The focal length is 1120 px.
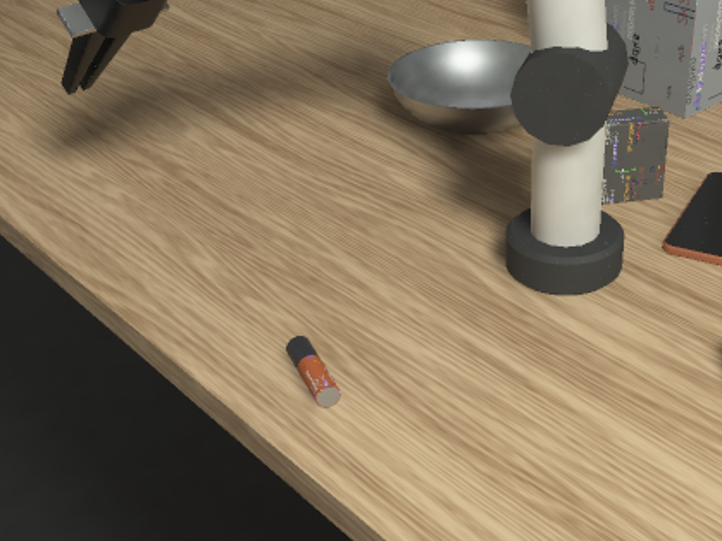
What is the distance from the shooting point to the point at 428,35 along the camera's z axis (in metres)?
1.342

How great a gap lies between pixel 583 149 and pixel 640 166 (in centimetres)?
16.7

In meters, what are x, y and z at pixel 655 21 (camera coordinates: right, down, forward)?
(0.289, -0.244, 1.092)

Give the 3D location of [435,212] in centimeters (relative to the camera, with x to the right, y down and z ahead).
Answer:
(6.5, -5.1, 98.3)

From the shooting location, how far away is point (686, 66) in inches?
42.57

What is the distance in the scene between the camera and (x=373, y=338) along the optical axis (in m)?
0.832

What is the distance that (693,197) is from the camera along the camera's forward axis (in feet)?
3.153

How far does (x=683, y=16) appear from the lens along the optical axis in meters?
1.062

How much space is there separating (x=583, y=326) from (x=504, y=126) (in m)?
0.306

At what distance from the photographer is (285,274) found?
2.998 ft

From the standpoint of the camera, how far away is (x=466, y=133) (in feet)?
3.572

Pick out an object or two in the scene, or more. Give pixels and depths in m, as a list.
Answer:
- bowl [460,85]: 1.183 m

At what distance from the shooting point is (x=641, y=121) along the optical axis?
0.939m
